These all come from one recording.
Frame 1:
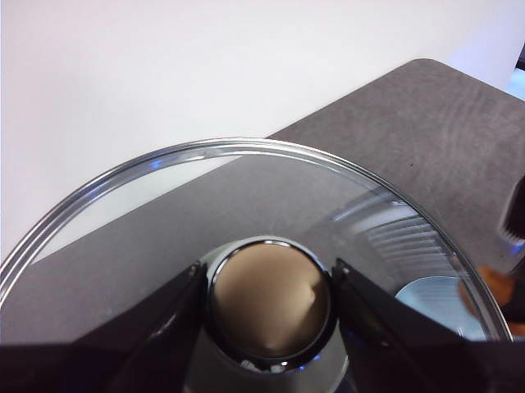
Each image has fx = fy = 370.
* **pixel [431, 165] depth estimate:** 80.9 centimeters.
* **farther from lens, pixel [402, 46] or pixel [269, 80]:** Pixel [402, 46].
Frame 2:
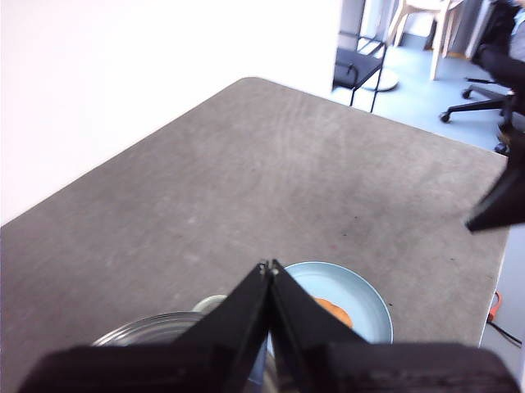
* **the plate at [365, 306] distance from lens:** 56.3 centimeters.
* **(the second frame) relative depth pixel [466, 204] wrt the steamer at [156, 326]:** 31.4 centimeters.
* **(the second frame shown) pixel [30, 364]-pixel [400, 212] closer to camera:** Pixel [30, 364].
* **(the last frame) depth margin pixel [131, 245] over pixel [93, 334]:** 12.2 centimeters.
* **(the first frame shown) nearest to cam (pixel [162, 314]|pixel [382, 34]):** Pixel [162, 314].
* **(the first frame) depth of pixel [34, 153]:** 60.6 centimeters.
